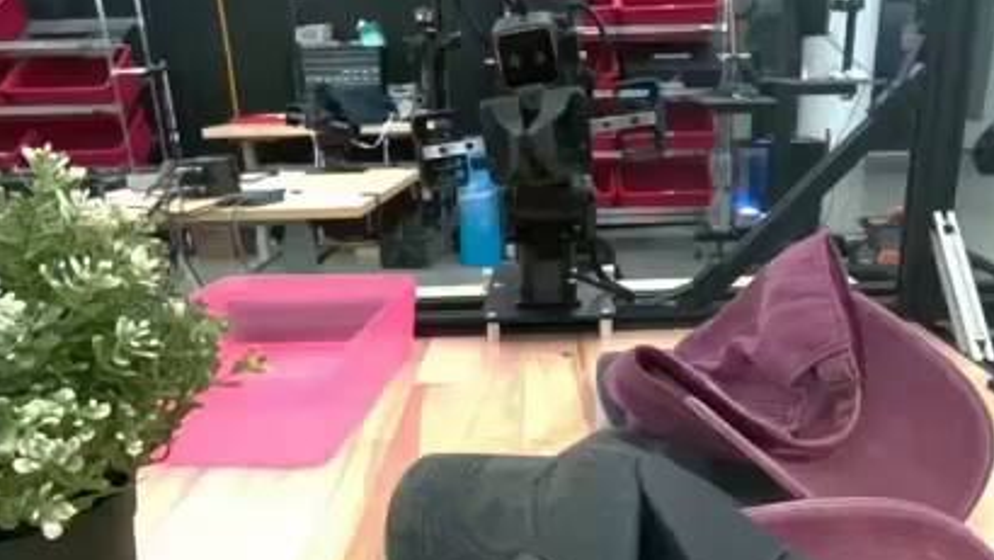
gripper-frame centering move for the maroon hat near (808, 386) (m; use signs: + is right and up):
(0.13, -0.12)
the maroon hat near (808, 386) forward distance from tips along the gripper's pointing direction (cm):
33
